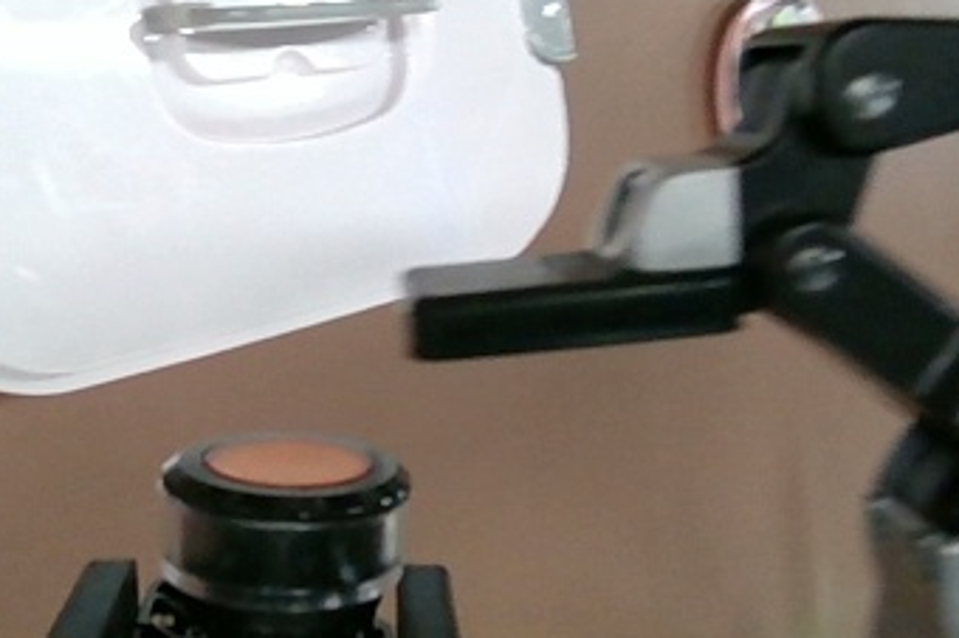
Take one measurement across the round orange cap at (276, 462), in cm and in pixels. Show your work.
Real size ≈ 2.2 cm
Edge pixels: (204, 458), (370, 468)
Apparent size = √((370 - 204)² + (468 - 458)²) = 166 px
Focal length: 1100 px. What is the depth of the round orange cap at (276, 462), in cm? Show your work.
Distance from the camera = focal length × real size / apparent size = 1100 × 2.2 / 166 = 14.6 cm
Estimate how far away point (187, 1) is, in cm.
37.9
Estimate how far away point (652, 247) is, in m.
0.165
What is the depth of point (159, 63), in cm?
37.2
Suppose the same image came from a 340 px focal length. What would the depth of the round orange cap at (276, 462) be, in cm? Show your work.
Distance from the camera = focal length × real size / apparent size = 340 × 2.2 / 166 = 4.5 cm
